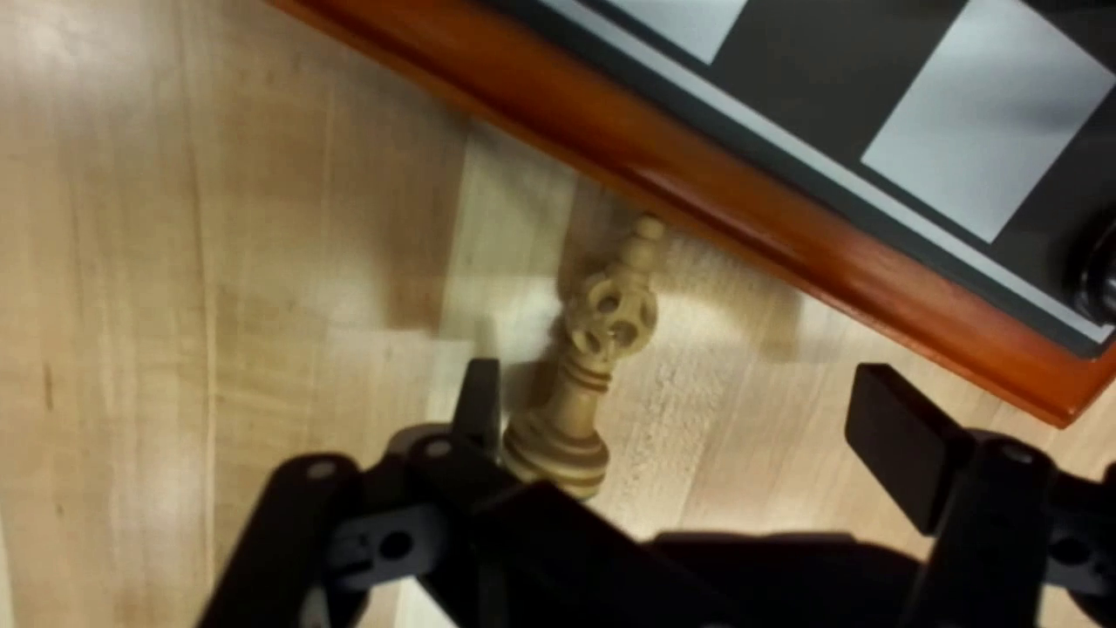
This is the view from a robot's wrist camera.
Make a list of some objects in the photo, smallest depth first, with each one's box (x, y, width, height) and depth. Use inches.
chessboard: [487, 0, 629, 358]; 5.2 in
wooden chess piece: [502, 215, 163, 284]; 5.6 in

